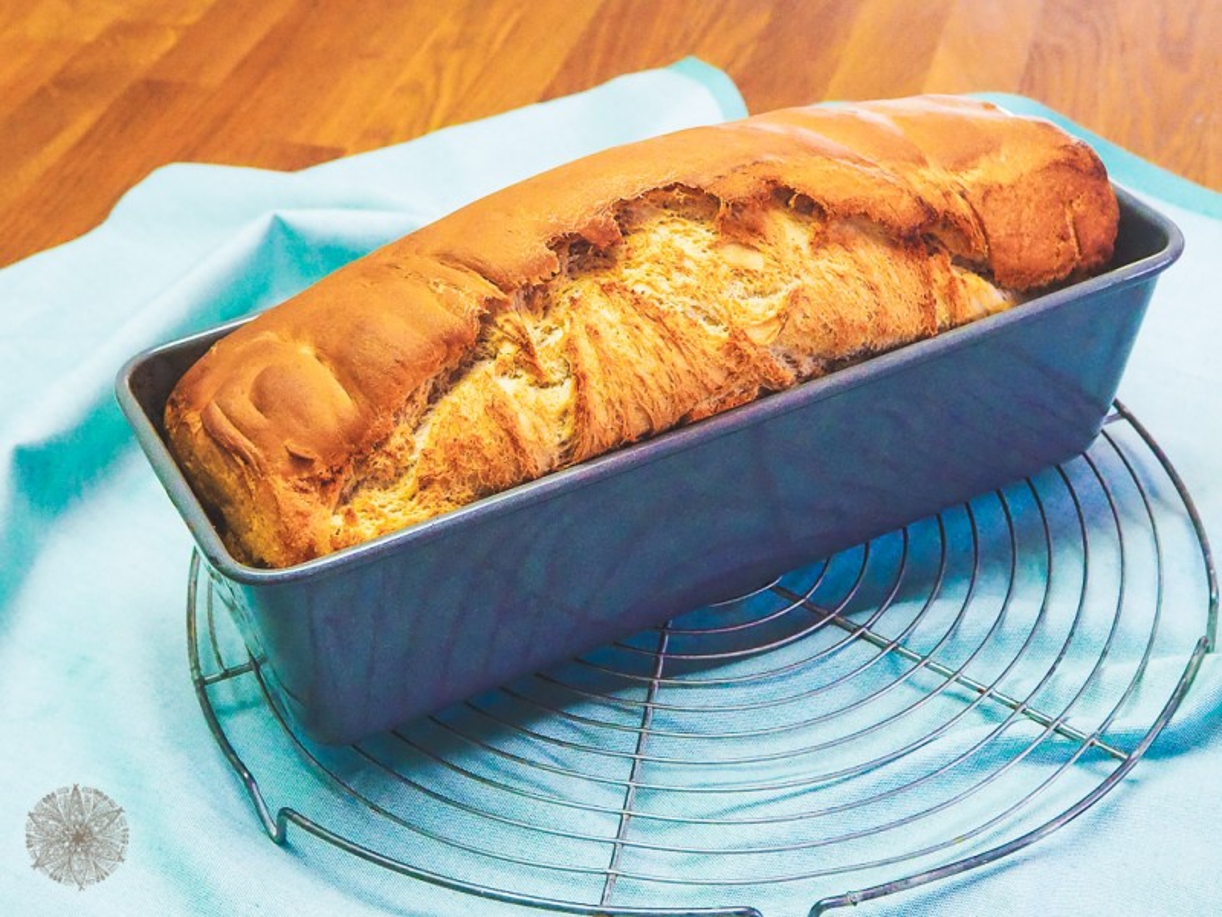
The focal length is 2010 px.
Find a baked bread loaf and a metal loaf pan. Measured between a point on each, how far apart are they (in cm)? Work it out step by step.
Baked bread loaf: at (623, 311), depth ≈ 56.3 cm
Metal loaf pan: at (669, 505), depth ≈ 55.4 cm
Difference in the image plane ≈ 5.6 cm
Depth difference = 56.3 - 55.4 = 0.9 cm
Distance = √(difference in the image plane² + depth difference²) = √(5.6² + 0.9²) = 5.7 cm
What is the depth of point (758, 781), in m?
0.57
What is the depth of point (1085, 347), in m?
0.60
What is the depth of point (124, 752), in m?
0.58
